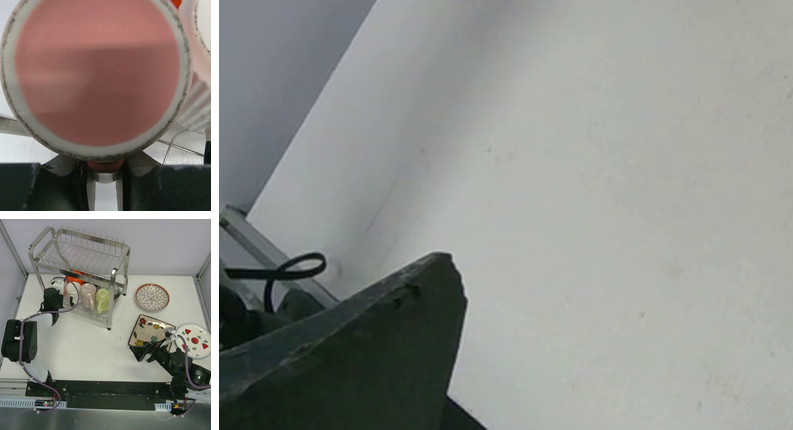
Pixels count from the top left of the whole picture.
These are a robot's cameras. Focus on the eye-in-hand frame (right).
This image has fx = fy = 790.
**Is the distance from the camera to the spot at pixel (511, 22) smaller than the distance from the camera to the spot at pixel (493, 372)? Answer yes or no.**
No

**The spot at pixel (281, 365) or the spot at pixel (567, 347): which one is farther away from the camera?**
The spot at pixel (567, 347)

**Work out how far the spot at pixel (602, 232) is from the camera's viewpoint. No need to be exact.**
~440 millimetres

